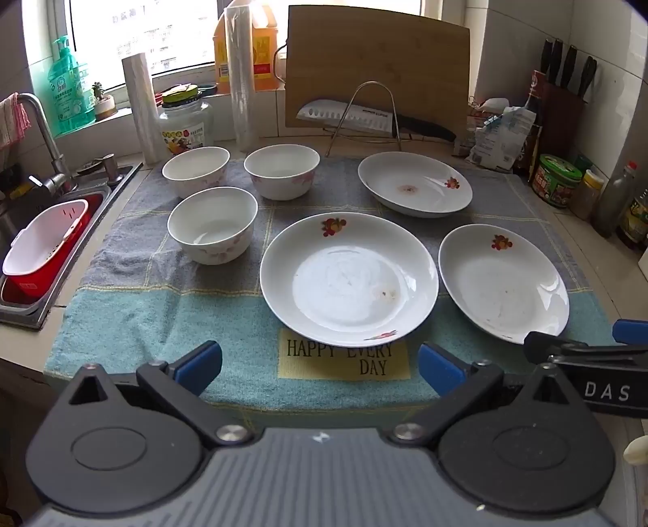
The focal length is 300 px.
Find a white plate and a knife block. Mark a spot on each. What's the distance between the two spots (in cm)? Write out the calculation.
White plate: at (345, 279), depth ≈ 32.6 cm
Knife block: at (554, 110), depth ≈ 42.8 cm
Gap across the image ≈ 59.0 cm
Depth gap = 42.8 − 32.6 = 10.2 cm
Straight-line distance = √(gap across the image² + depth gap²) = √(59.0² + 10.2²) = 59.9 cm
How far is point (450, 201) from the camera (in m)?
0.426
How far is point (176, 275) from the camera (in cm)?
32.6
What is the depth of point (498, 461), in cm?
4.4
